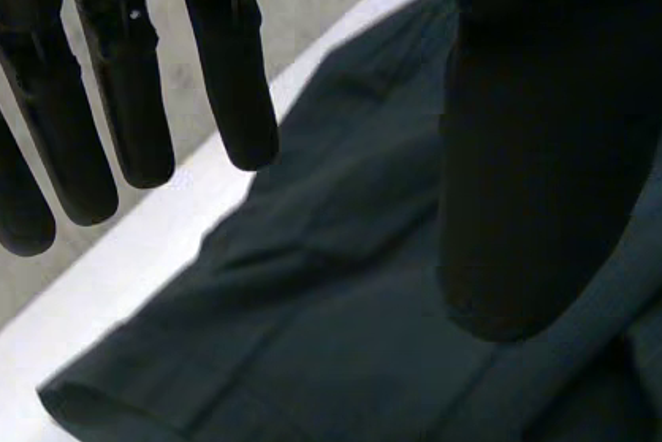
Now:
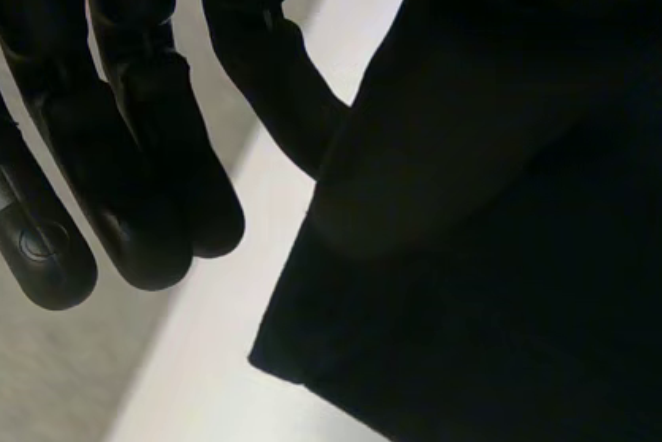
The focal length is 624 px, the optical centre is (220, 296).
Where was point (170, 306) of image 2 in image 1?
out of view
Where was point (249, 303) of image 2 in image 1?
[81, 336]
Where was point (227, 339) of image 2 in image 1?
[43, 370]
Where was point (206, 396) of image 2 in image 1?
out of view
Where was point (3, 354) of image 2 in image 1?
out of view
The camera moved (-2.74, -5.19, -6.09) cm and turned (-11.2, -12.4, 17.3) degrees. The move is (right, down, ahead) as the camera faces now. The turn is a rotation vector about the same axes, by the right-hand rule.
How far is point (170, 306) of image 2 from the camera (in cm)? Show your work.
In image 1: out of view, so can't triangulate
Depth by eye ≈ 68.4 cm
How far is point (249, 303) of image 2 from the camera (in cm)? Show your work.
In image 1: (81, 336)
Lens distortion: small
With the camera's turn undone = (81, 336) rotated by (11.2, 12.4, -17.3) degrees = (216, 234)
Disparity in y = 234 − 303 = -69 px
Pixels from centre = 234 − 296 = -62 px
Depth = (focal length × move down − pixels from centre × move ahead) / disparity = (624 × (-5.19) − (-62) × (-6.09)) / (-69) = (-3238.56 − 377.58) / (-69) = -3616.14 / (-69) = 52.4 cm
